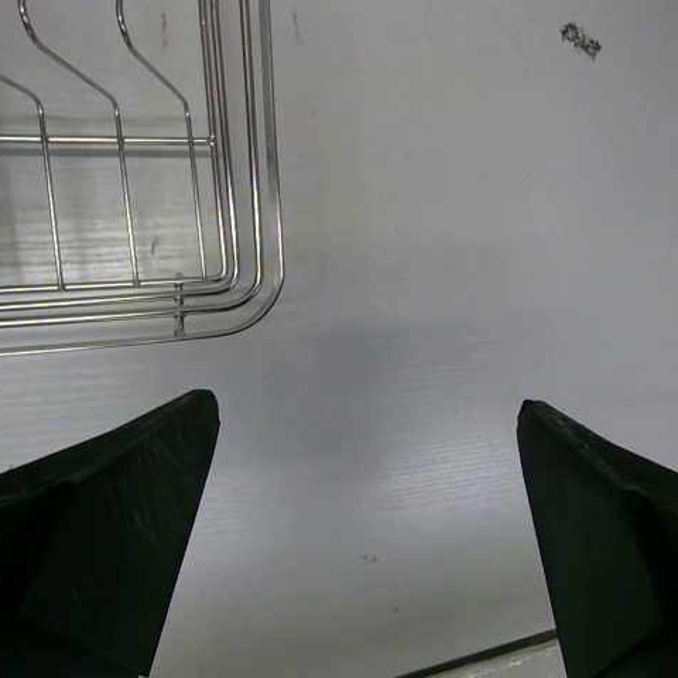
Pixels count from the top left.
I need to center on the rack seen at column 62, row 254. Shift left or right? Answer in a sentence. Measured against the claw, the rack seen at column 62, row 254 lies left.
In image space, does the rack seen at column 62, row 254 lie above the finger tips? Yes.
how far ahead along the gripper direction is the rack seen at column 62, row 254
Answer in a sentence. Along the gripper's pointing direction, the rack seen at column 62, row 254 lies ahead of the fingertips by 11.4 centimetres.
